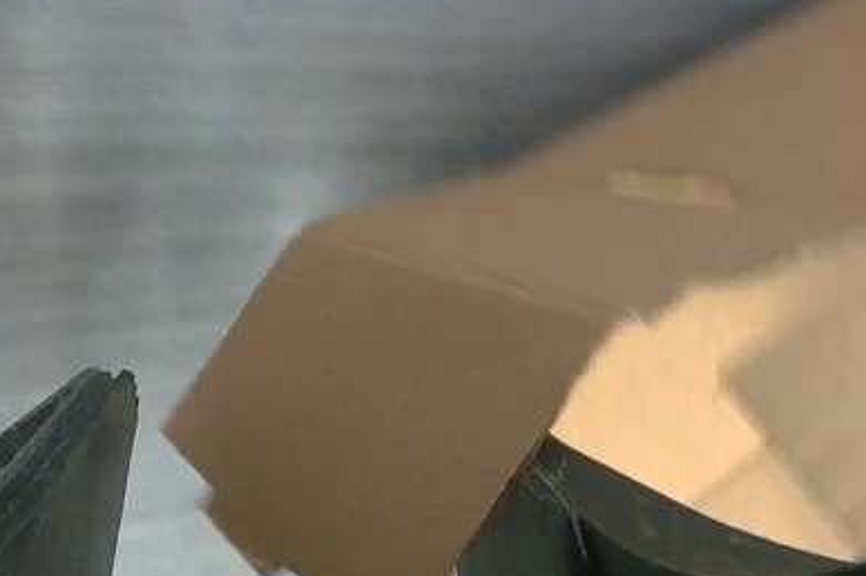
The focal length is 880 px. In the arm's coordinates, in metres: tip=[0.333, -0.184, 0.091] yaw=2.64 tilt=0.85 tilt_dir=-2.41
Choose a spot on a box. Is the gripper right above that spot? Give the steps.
Box: pixel (398, 351)
Spot straight below the gripper: (283, 397)
Offset right in the image ≈ 0.009 m
Offset up in the image ≈ 0.012 m
Image right, in the arm's axes = (cos(yaw), sin(yaw)) = (cos(2.64), sin(2.64)) = (-0.877, 0.481)
Image up, in the arm's axes = (-sin(yaw), cos(yaw)) = (-0.481, -0.877)
Move = offset right × image right + offset up × image up = 0.009 × (-0.877, 0.481) + 0.012 × (-0.481, -0.877) = (-0.014, -0.006) m
New position = tip + move = (0.333, -0.184) + (-0.014, -0.006) = (0.319, -0.190) m
Length of the move = √((-0.014)² + (-0.006)²) = 0.015 m
Lined up (within 0.02 m)? 0.015 < 0.02, so yes
